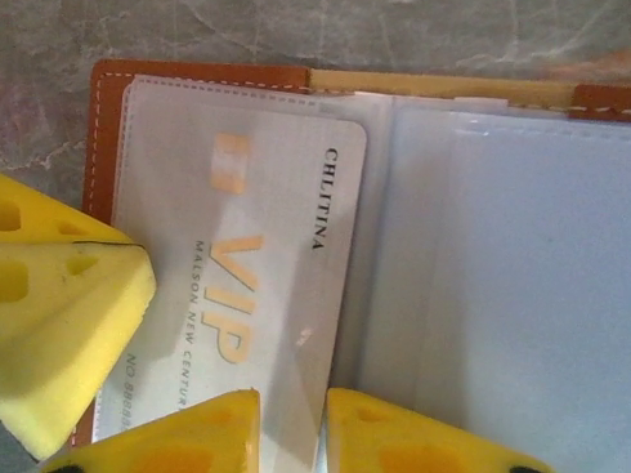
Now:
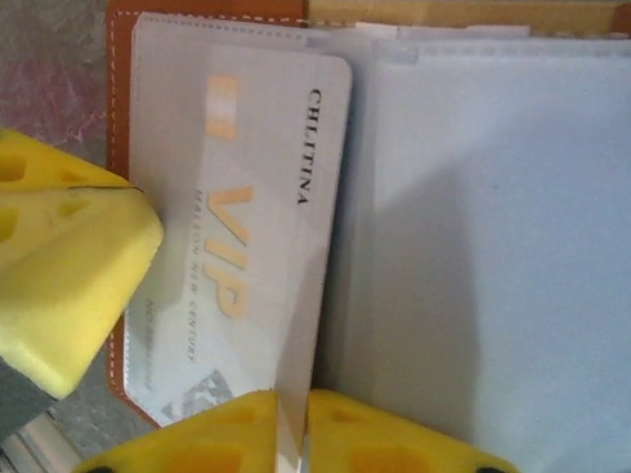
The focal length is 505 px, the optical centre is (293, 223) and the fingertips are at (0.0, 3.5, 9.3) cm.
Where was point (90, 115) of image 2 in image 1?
[64, 144]
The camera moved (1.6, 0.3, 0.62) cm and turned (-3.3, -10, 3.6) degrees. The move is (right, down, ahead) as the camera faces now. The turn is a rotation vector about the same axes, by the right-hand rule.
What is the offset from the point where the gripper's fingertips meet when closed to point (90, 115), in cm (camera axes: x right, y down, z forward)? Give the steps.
Same point in image 1: (64, 144)
Lens distortion: small
With the camera's turn undone = (64, 144) rotated by (3.3, 10, -3.6) degrees = (157, 131)
Parallax in x = 157 − 90 = 67 px
Pixels from centre = 157 − 293 = -136 px
Depth = (focal length × move right − pixels from centre × move ahead) ÷ parallax = (505 × 1.6 − (-136) × 0.62) ÷ 67 = (808 − (-84.32)) ÷ 67 = 892.32 ÷ 67 = 13.3 cm
Right of the camera = (x − centre x) × depth ÷ focal length = (90 − 293) × 13.3 ÷ 505 = -5.3 cm
Down from the camera = (y − centre y) × depth ÷ focal length = (115 − 223) × 13.3 ÷ 505 = -2.8 cm
Offset = (right, down, depth) − fingertips = (-5.3, -2.8, 13.3) − (0.0, 3.5, 9.3) = (-5.3, -6.3, 4.0) cm
Between the fingers? no
